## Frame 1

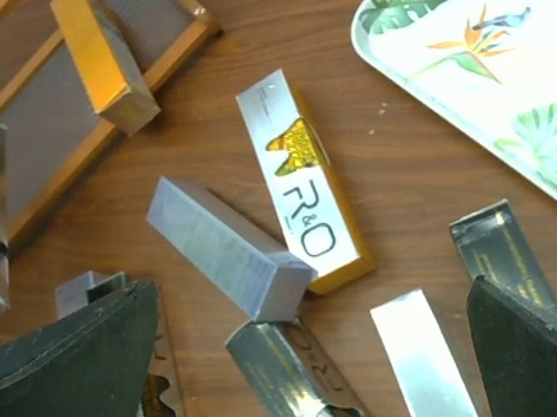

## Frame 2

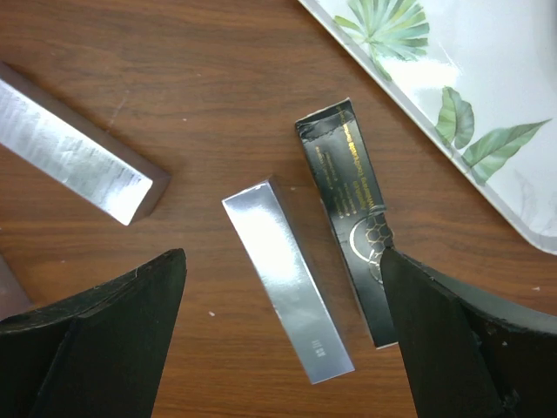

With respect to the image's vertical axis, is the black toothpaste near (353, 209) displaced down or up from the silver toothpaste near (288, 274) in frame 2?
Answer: up
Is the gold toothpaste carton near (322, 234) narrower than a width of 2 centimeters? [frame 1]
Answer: no
